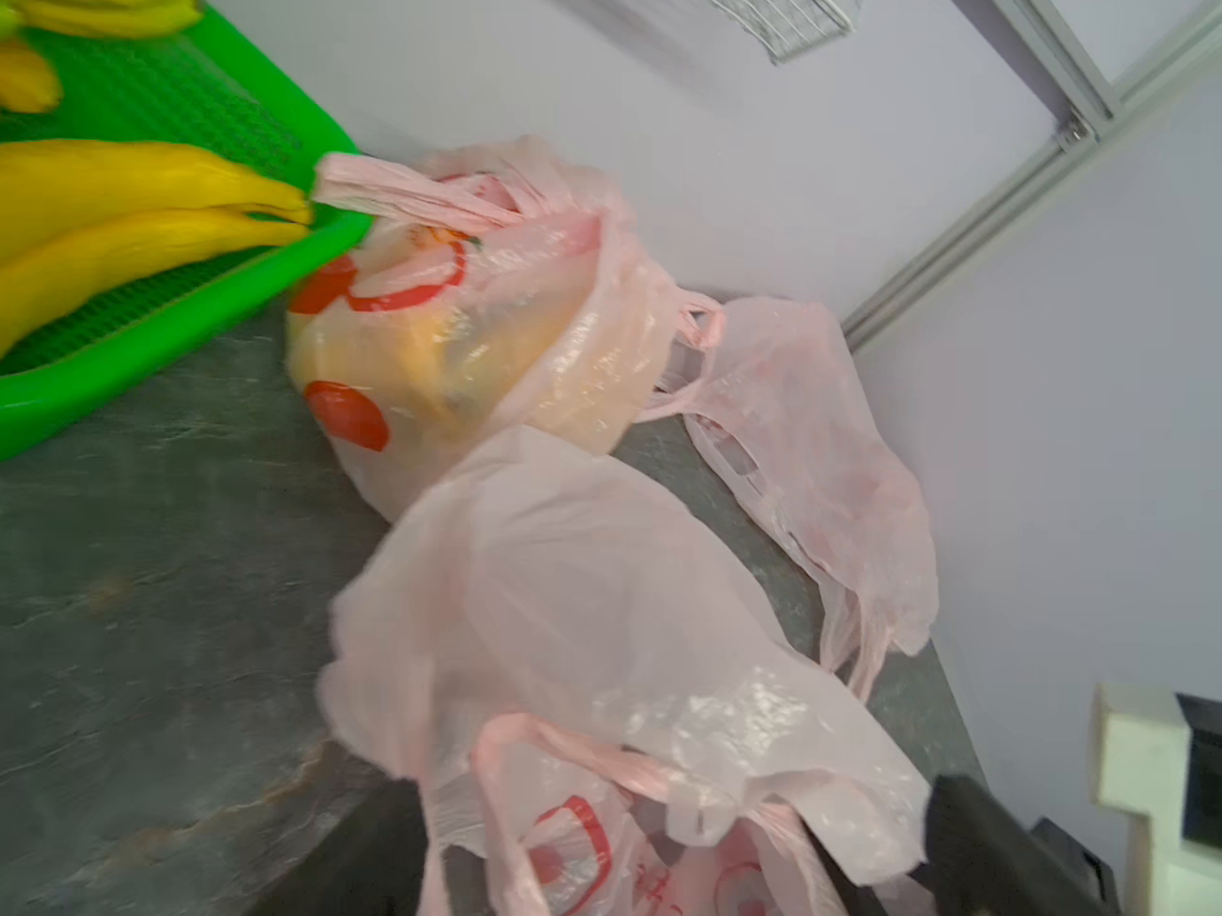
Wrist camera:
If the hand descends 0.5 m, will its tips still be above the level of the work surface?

No.

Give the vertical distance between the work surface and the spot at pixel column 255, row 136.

Approx. 0.063 m.

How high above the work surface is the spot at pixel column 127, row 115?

Approx. 0.041 m.

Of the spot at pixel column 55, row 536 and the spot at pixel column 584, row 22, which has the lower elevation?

The spot at pixel column 55, row 536.

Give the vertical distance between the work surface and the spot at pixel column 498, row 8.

Approx. 0.132 m.

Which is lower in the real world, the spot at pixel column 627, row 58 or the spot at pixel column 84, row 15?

The spot at pixel column 84, row 15.

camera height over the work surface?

Approx. 0.349 m.

